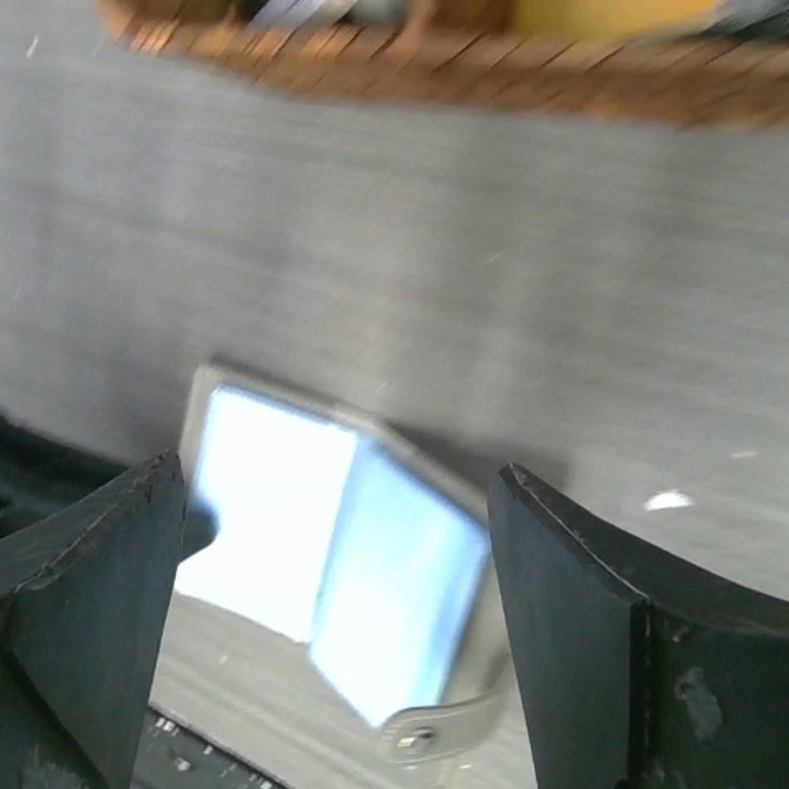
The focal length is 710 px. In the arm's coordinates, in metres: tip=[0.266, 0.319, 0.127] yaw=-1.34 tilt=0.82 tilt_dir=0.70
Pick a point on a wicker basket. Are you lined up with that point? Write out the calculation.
Wicker basket: at (449, 58)
Going straight down, the gripper lands at: (477, 397)
Offset right in the picture: about 0.011 m (as if seen from straight overhead; perspective puts the point's pixel left of the landing spot)
Offset up in the picture: about 0.090 m
Picture right, in the arm's axes = (cos(yaw), sin(yaw)) = (cos(-1.34), sin(-1.34)) = (0.229, -0.973)
Picture up, in the arm's axes = (-sin(yaw), cos(yaw)) = (0.973, 0.229)
Move = offset right * picture right + offset up * picture up = 0.011 * (0.229, -0.973) + 0.090 * (0.973, 0.229) = (0.090, 0.010) m
New position = tip + move = (0.266, 0.319) + (0.090, 0.010) = (0.356, 0.329) m
Length of the move = sqrt(0.090^2 + 0.010^2) = 0.091 m
Lined up (within 0.02 m)? 0.091 >= 0.02, so no
